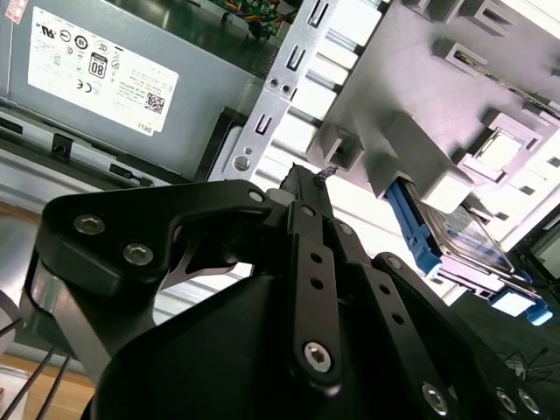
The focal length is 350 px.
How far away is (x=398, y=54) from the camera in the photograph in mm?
318

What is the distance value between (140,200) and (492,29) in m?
0.323

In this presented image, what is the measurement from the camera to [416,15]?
300mm

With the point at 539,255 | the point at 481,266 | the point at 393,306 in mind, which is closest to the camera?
the point at 393,306

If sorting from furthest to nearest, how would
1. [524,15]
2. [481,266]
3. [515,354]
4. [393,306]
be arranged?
1. [515,354]
2. [524,15]
3. [481,266]
4. [393,306]

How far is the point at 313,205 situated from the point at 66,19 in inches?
6.38

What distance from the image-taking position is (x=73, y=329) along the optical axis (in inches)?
2.82

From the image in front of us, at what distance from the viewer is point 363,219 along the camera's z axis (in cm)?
42.3

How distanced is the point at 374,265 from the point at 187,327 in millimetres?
74

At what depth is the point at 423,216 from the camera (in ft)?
0.946

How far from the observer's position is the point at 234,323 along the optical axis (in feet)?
0.235

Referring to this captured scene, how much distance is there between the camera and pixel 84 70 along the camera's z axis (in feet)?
0.620

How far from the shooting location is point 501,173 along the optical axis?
1.204 feet

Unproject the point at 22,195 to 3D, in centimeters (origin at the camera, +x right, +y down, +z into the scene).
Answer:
(-31.5, -1.5, 42.0)

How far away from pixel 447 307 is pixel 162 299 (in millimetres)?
464

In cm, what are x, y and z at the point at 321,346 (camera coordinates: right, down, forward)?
(0.8, 2.7, 6.7)

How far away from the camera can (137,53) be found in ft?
0.604

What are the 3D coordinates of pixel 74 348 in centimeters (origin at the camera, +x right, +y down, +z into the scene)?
(-4.3, 3.0, 7.3)

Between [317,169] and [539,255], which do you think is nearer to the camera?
[317,169]

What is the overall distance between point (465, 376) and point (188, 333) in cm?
6.9

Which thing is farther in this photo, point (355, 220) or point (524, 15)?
point (355, 220)

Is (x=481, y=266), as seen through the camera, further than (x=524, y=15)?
No

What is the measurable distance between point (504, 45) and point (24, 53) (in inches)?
14.50
